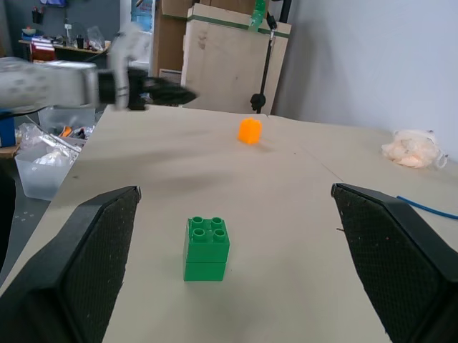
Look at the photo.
Grasp planning: width of the green cube at (207, 249), in centimeters?
Answer: 3.4
From end to end, how long is the green cube at (207, 249), in centimeters?
Answer: 4.9
